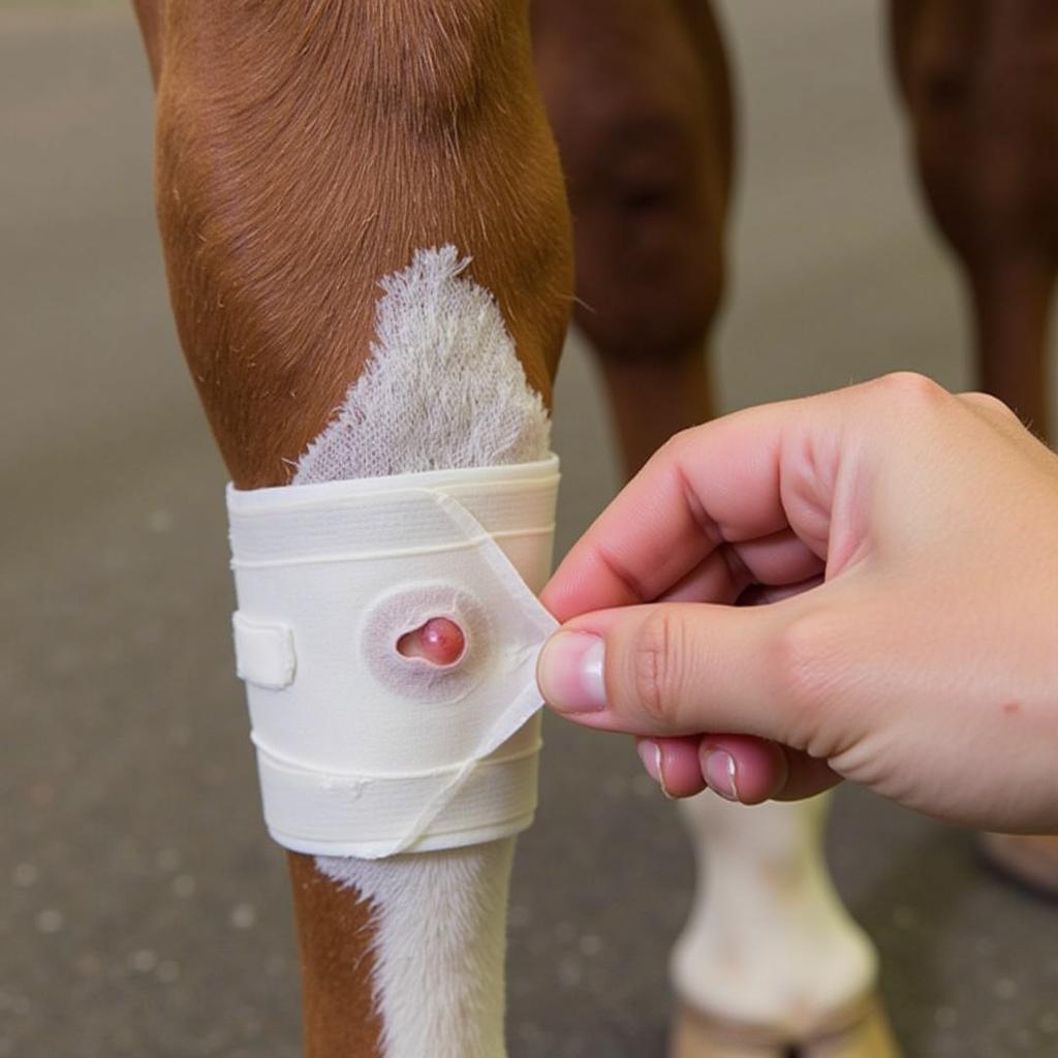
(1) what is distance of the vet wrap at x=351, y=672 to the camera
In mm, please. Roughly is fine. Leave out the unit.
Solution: 542
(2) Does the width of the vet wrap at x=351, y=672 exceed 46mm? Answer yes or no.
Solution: Yes
